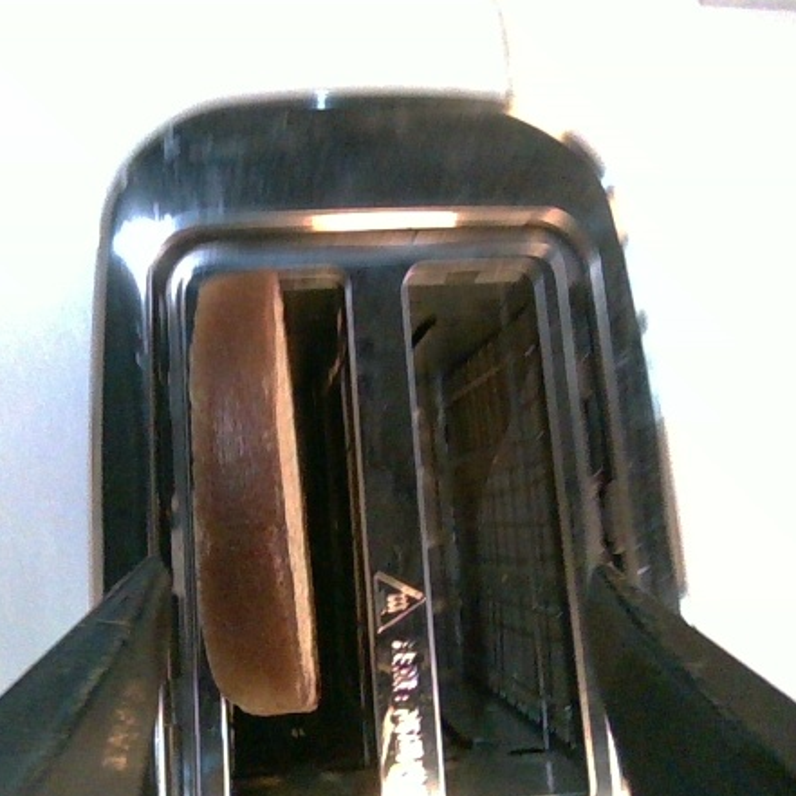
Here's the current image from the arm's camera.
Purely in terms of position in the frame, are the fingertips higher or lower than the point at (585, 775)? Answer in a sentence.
In the frame, the fingertips appear higher than the point at (585, 775).
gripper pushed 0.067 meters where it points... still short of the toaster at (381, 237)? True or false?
True
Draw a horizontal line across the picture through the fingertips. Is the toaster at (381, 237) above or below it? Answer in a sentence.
The toaster at (381, 237) appears above the fingertips in the picture.
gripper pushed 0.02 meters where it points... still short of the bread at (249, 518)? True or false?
True
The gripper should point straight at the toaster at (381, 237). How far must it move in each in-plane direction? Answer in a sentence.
Lining up the fingers on the toaster at (381, 237) means moving them 0.010 meters to the right and 0.016 meters up.
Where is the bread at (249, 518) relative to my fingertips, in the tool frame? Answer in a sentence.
Go 0.021 meters to the left, 0.020 meters down and 0.041 meters forward.
